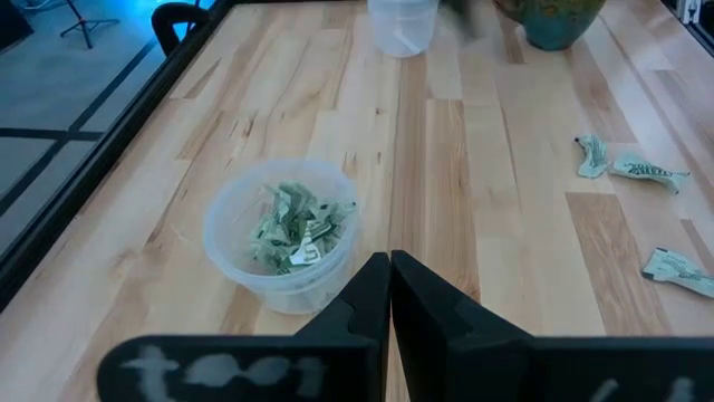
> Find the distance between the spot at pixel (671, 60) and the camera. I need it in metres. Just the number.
0.463
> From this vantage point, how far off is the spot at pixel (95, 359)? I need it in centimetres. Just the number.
27.2
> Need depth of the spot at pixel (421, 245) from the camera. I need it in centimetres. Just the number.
31.6
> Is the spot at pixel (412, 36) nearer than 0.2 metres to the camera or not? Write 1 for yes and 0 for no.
0
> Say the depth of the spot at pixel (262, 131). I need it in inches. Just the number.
17.0
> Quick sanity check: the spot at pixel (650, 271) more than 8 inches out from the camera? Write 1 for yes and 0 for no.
1
